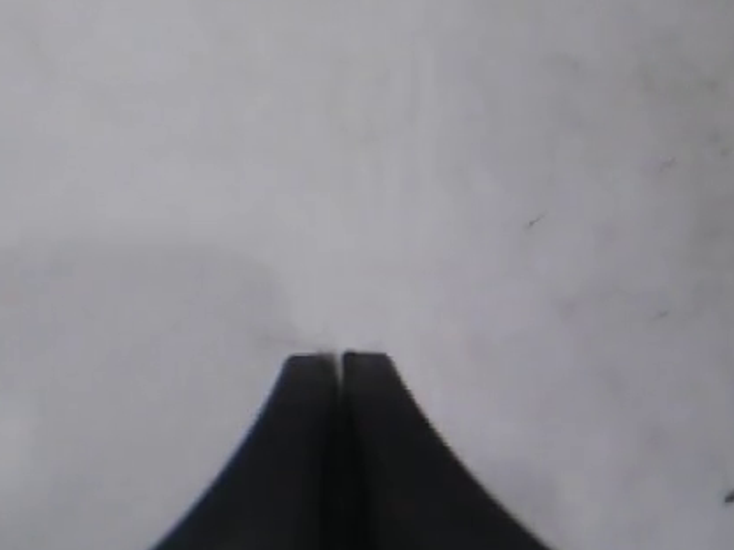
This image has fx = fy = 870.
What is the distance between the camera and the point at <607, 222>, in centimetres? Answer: 28.9
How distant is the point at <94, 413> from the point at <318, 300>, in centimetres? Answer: 6.5
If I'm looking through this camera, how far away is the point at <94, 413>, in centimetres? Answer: 20.5
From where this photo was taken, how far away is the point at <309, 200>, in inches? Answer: 9.9
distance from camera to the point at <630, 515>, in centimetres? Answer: 24.4
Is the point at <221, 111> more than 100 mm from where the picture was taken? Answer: yep
